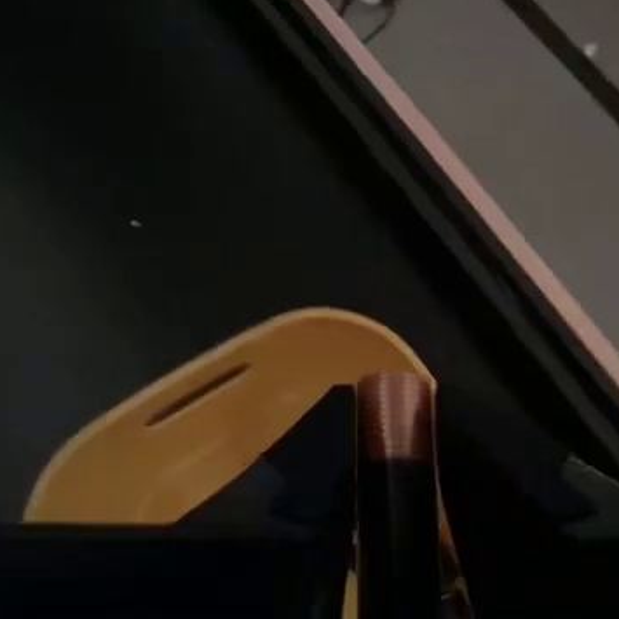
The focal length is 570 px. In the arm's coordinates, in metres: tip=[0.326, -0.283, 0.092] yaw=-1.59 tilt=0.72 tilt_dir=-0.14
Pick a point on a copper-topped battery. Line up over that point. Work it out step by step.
Copper-topped battery: pixel (393, 393)
Going straight down, the gripper lands at: (389, 404)
Error right in the image ≈ -0.002 m
Error up in the image ≈ -0.001 m
Image right, in the arm's axes = (cos(yaw), sin(yaw)) = (cos(-1.59), sin(-1.59)) = (-0.019, -1.000)
Image up, in the arm's axes = (-sin(yaw), cos(yaw)) = (1.000, -0.019)
Move = error right * image right + error up * image up = -0.002 * (-0.019, -1.000) + (-0.001) * (1.000, -0.019) = (-0.001, 0.002) m
Target = tip + move = (0.326, -0.283) + (-0.001, 0.002) = (0.325, -0.281) m
Length of the move = sqrt((-0.001)^2 + 0.002^2) = 0.002 m
Lined up to begin with (within 0.02 m)? 0.002 < 0.02, so yes
